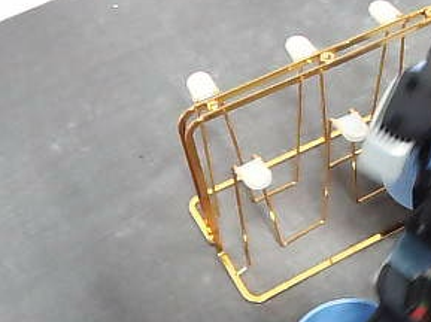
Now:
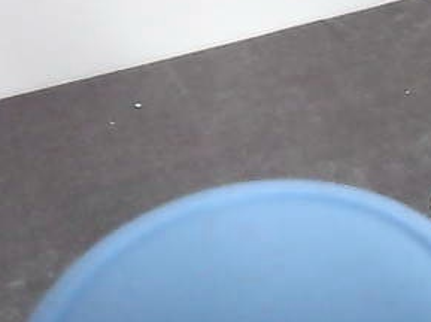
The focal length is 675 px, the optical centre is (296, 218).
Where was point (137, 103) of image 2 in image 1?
[115, 5]
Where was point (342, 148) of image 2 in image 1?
[255, 20]
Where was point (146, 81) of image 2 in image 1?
out of view
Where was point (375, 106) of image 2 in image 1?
out of view
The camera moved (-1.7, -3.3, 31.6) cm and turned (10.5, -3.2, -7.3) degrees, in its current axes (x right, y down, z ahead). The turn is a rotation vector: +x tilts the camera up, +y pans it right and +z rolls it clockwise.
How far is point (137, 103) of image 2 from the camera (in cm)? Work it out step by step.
In image 1: (115, 5)
Lens distortion: small
Without the rotation = (115, 5) rotated by (-10.5, 3.2, 7.3) degrees = (181, 119)
Disparity in x = 181 − 137 = 44 px
Pixels from centre = 181 − 296 = -115 px
Depth = (focal length × move right − pixels from centre × move ahead) / disparity = (675 × (-1.7) − (-115) × 31.6) / 44 = (-1147.5 − (-3634)) / 44 = 2486.5 / 44 = 56.5 cm
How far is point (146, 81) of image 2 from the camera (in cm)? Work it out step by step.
In image 1: out of view, so can't triangulate
Depth by eye ≈ 58.3 cm
